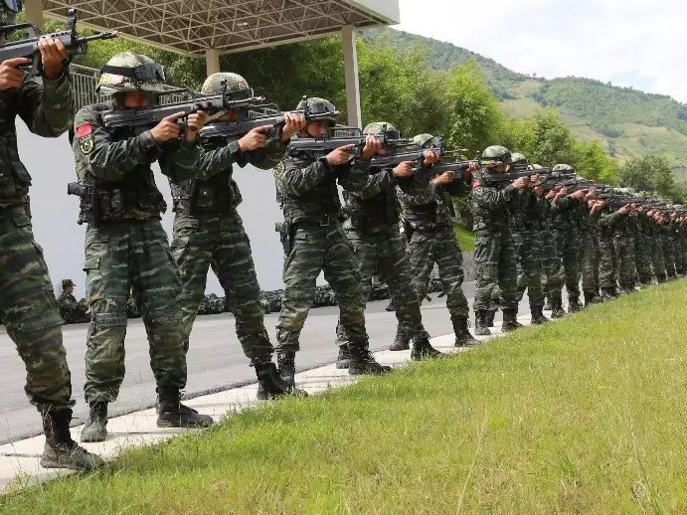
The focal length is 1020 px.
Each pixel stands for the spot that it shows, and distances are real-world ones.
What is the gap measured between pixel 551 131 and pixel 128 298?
72599mm

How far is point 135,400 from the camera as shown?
7.76 metres

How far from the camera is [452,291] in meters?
11.0

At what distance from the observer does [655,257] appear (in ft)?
83.7

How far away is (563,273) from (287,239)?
784 cm

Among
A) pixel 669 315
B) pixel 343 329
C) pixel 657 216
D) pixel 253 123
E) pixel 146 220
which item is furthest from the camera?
pixel 657 216

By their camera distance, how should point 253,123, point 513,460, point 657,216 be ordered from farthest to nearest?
1. point 657,216
2. point 253,123
3. point 513,460

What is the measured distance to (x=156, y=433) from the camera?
6.00 m

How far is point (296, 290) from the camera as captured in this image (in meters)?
8.17

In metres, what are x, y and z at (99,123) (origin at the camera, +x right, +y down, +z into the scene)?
(-1.46, -0.81, 6.03)

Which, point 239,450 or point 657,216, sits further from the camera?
point 657,216

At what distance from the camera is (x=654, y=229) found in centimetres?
2593

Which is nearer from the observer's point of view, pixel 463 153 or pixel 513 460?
pixel 513 460

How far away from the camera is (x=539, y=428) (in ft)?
16.4

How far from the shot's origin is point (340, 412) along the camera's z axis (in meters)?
5.94

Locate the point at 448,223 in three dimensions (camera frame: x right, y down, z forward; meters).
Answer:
(1.19, -0.39, 11.87)

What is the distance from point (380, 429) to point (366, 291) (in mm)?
3834

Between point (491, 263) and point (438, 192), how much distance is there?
1633 millimetres

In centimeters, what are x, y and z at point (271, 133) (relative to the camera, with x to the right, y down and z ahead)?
(-51, -88, 720)

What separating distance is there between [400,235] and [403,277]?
1.45ft

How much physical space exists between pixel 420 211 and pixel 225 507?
8273mm

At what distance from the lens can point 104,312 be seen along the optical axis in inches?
231
